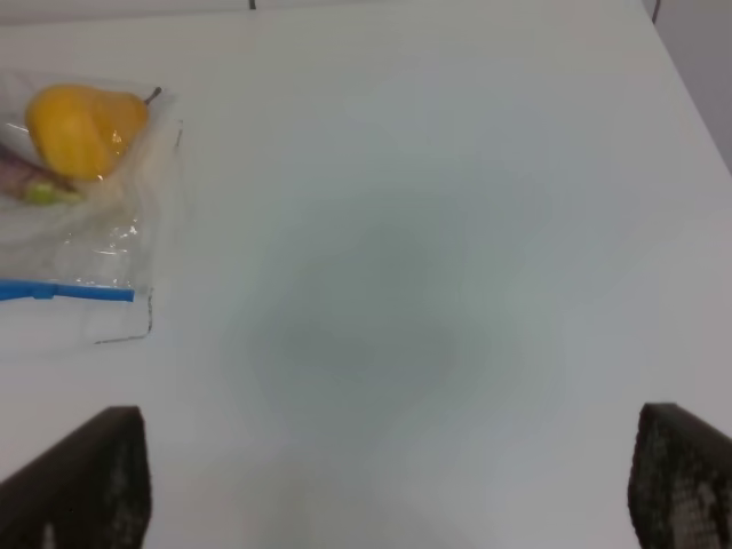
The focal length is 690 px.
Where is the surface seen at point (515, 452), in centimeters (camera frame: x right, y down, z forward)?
(8.4, 10.1, 40.1)

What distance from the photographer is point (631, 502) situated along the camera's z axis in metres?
0.12

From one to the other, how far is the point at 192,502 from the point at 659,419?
12.96 inches

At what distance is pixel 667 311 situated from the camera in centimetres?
46.0

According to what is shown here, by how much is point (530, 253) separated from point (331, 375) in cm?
17.0

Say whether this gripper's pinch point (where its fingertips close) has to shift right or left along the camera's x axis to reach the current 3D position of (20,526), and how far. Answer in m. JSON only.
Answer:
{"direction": "left", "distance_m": 0.043}

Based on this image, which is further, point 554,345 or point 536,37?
point 536,37

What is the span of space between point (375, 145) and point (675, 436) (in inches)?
19.27

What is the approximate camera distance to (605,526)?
0.37 m

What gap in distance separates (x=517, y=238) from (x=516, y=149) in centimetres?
9.8

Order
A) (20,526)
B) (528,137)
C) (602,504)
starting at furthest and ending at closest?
(528,137) > (602,504) > (20,526)

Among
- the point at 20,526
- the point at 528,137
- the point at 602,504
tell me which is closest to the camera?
the point at 20,526

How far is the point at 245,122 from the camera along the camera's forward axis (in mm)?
596

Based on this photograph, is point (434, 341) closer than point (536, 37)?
Yes

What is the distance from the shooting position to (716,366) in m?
0.43

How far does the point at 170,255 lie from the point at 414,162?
20.3 cm

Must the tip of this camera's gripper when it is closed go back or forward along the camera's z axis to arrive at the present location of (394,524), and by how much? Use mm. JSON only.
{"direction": "forward", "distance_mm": 256}

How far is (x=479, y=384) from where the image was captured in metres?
0.43

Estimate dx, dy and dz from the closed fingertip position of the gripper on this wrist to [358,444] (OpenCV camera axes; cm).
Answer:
(-0.8, 6.9, 28.6)

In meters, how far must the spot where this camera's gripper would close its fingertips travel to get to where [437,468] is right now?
0.29

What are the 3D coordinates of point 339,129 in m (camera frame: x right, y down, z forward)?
(-0.025, -0.123, 0.587)

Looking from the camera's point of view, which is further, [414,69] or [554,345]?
[414,69]

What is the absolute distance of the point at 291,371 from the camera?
43.9 cm

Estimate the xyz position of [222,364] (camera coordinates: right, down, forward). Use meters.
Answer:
(-0.093, 0.057, 0.443)

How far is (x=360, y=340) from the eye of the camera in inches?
17.80

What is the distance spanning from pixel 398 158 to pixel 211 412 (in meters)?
0.26

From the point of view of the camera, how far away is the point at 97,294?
0.45 m
